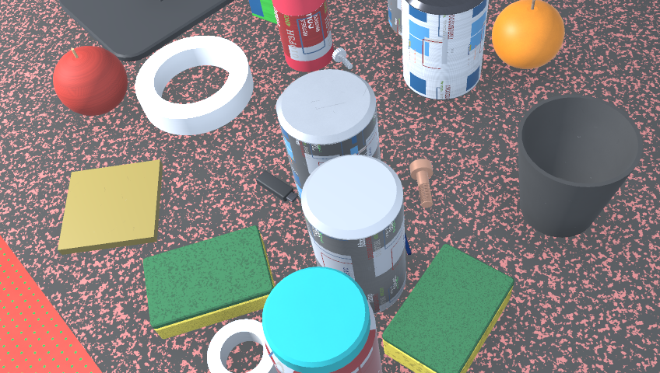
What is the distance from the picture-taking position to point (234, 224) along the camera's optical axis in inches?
21.88

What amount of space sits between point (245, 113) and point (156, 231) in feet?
0.488

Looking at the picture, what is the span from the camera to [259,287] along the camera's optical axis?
1.602 feet

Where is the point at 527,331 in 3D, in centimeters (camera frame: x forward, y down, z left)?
(47.3, 10.6, -14.4)

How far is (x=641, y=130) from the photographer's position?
0.565 m

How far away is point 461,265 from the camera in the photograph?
1.550 feet

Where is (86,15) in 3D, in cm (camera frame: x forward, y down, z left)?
(72.9, -19.3, 27.4)

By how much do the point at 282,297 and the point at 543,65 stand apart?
39.5cm

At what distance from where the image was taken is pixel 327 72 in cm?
49.4

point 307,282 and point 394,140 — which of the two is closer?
point 307,282

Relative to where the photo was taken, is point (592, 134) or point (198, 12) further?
point (198, 12)

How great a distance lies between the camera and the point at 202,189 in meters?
0.582

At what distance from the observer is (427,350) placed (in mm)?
439

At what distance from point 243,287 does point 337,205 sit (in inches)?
4.92

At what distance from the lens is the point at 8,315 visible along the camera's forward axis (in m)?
1.363

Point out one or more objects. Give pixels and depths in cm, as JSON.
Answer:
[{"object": "tile", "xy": [112, 207], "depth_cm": 57.0}, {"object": "can", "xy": [359, 224], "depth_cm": 39.9}, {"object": "bolt", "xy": [342, 57], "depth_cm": 64.4}, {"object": "cup", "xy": [575, 155], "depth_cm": 51.9}]

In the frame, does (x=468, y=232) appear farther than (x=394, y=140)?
No

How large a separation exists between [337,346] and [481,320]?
0.151 m
